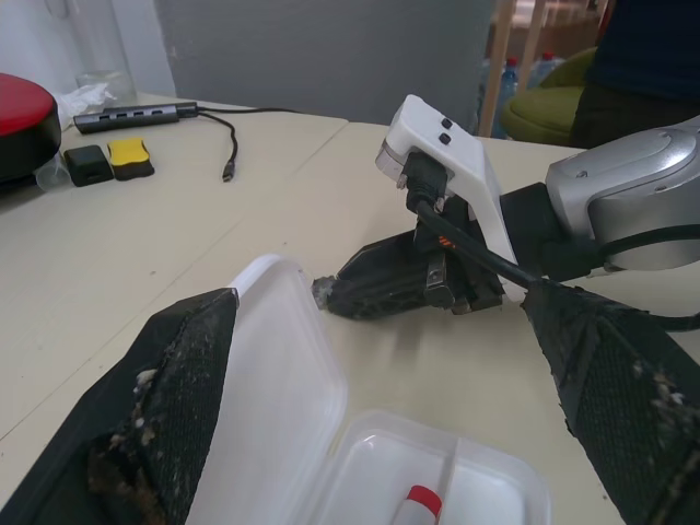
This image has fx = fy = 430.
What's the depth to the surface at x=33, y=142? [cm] Close to 37.6cm.
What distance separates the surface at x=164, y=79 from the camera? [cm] The camera is 76.2cm from the surface at x=164, y=79.
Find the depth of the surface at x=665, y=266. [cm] Roughly 19.2cm from the viewpoint.
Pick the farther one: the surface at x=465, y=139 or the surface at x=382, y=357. The surface at x=382, y=357, it's more distant.
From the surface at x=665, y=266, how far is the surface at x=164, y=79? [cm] Straight line: 81.1cm.
